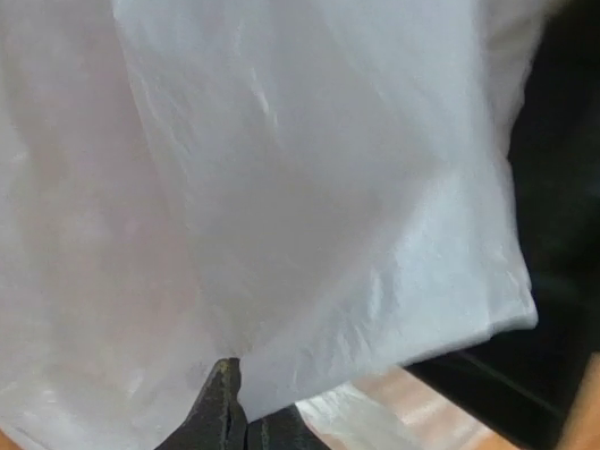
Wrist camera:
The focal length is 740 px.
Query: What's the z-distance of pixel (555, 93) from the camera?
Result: 18.9 cm
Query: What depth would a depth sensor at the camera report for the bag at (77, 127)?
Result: 23.4 cm
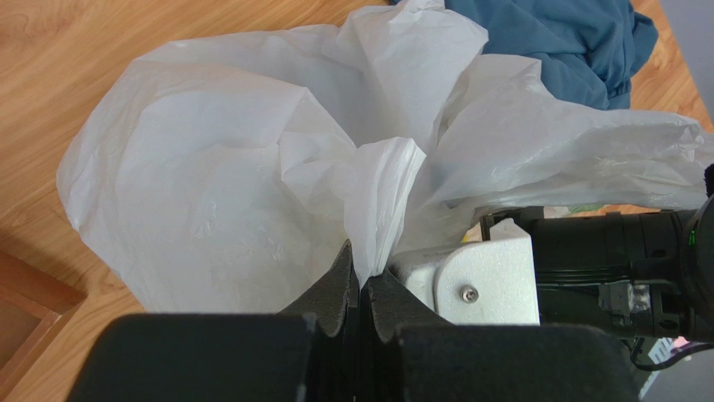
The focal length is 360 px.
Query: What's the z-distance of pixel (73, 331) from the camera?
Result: 25.9 cm
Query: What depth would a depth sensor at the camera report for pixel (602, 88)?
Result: 39.1 cm
